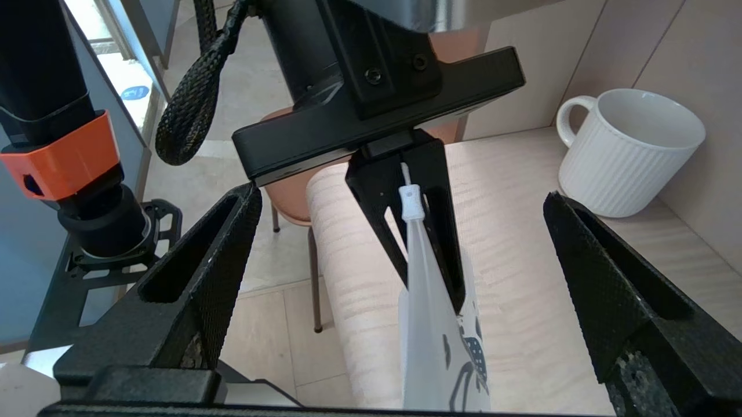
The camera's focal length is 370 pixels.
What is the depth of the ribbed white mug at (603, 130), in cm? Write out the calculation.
True size ≈ 12.0 cm
Edges: (569, 99), (665, 185)
Size in the image = √((665 − 569)² + (185 − 99)²) = 129 px
Distance from the camera = focal length × true size ÷ size in the image = 370 × 12.0 ÷ 129 = 34.4 cm
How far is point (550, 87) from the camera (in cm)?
42.2
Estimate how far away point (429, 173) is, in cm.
15.2
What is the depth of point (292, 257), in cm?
125.2
